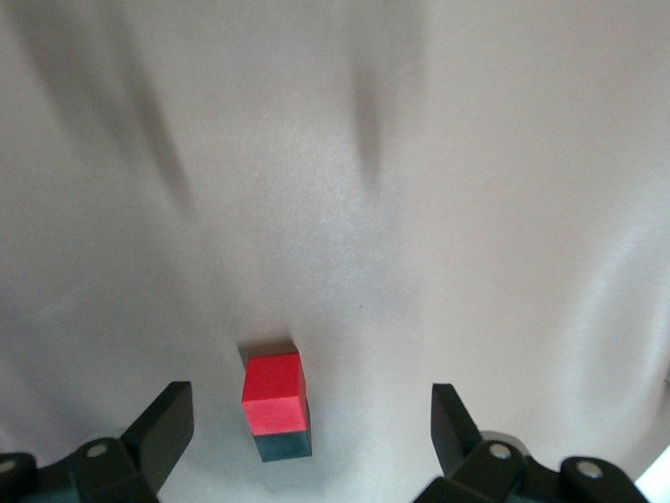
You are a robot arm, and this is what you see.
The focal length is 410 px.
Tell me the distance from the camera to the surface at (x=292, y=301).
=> It's roughly 24.1 centimeters from the lens.
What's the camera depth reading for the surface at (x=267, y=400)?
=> About 22.5 centimeters from the camera.
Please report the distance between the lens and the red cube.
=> 22.7 centimeters.
